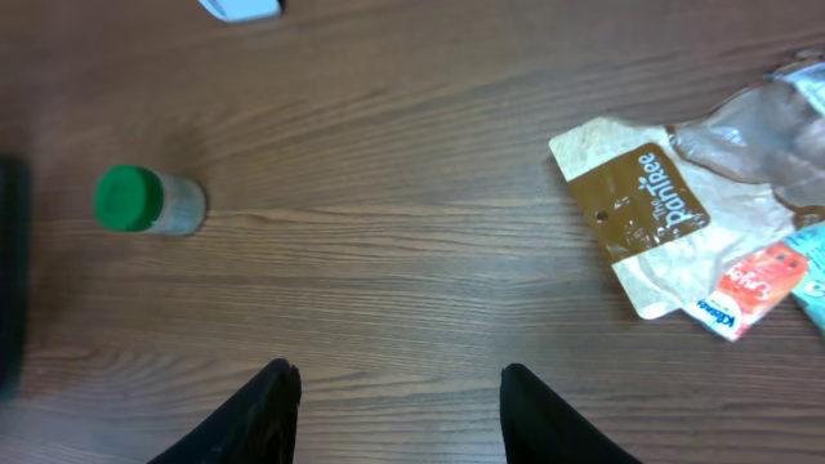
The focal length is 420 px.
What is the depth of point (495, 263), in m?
0.378
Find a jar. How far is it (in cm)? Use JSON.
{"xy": [150, 201], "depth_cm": 40.1}
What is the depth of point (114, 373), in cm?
50.0
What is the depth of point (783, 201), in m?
0.258
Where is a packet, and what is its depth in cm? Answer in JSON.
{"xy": [694, 191], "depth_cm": 27.2}
